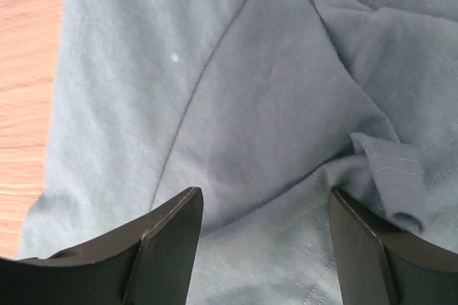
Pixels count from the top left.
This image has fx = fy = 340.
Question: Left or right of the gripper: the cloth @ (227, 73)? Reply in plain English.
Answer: Left, no doubt.

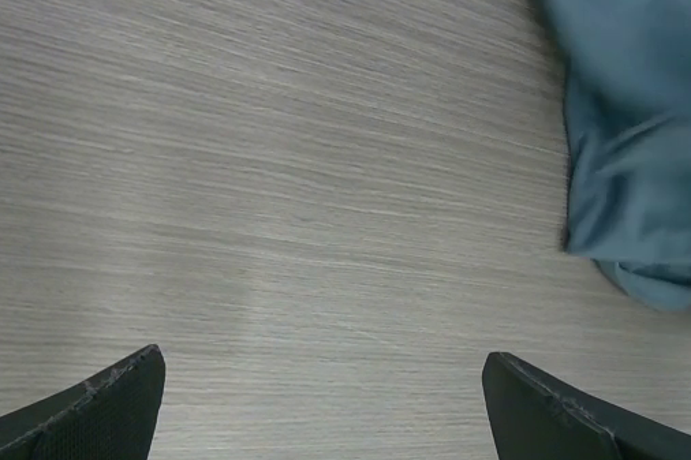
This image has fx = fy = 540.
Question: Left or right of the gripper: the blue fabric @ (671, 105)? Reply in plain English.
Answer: Right, no doubt.

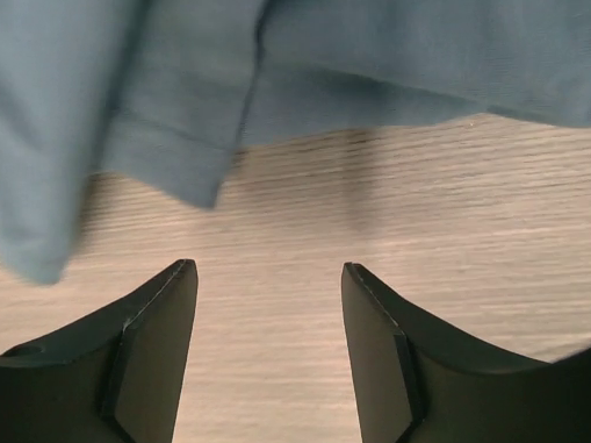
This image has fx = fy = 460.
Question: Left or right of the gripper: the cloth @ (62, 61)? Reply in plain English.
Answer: Left, no doubt.

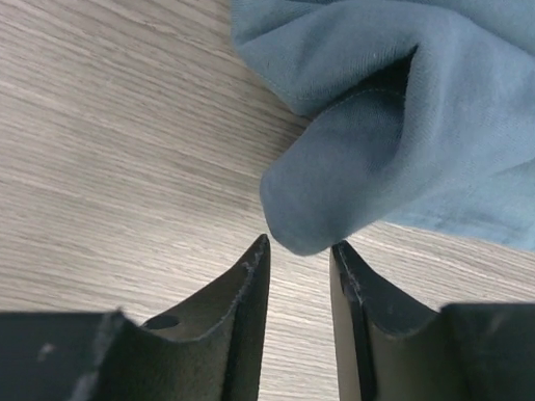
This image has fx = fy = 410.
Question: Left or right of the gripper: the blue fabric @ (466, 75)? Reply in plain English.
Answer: Right, no doubt.

